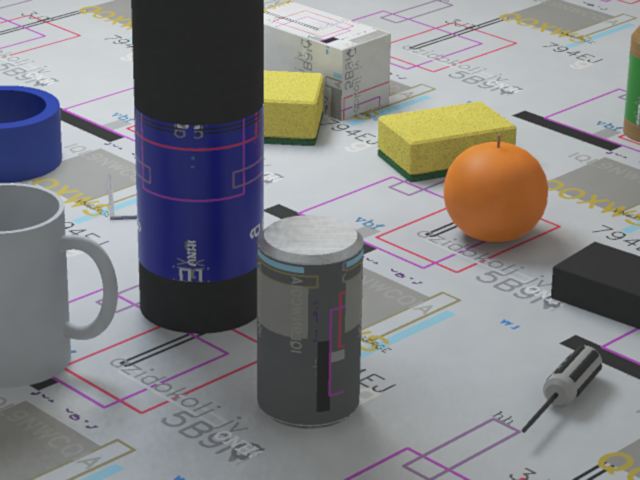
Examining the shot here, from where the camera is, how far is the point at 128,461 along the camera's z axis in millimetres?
1196

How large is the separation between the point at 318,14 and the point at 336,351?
61.7cm

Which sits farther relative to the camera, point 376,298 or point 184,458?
point 376,298

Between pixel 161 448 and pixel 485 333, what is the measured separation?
0.870 ft

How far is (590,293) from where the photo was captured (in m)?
1.379

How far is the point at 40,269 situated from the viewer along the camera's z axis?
4.105 feet

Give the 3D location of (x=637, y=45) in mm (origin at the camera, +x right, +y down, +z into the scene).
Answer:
(268, -164, 1647)

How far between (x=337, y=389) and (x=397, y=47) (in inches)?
28.41

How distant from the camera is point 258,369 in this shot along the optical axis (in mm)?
1240

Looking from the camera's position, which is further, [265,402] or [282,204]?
[282,204]

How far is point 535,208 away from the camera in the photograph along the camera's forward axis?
1.458m

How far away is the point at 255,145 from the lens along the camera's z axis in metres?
1.313

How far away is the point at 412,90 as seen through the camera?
5.841 feet

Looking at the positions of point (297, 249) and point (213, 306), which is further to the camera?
point (213, 306)

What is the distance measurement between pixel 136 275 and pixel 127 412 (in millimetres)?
198

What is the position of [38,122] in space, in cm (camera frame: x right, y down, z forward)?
(-22.7, -9.5, 156.9)

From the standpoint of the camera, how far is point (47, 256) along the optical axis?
125.2cm
